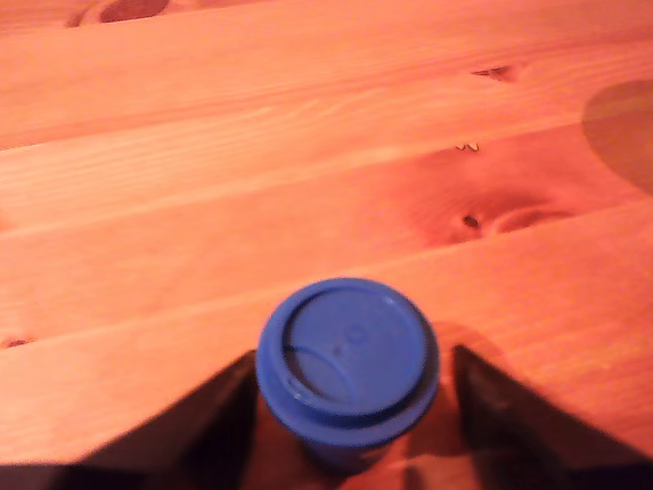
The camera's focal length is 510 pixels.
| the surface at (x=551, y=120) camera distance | 21.3 centimetres |
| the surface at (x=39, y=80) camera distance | 23.4 centimetres |
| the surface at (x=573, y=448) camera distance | 7.8 centimetres |
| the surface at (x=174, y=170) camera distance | 19.5 centimetres |
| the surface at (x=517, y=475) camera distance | 8.8 centimetres |
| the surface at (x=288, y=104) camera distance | 22.2 centimetres |
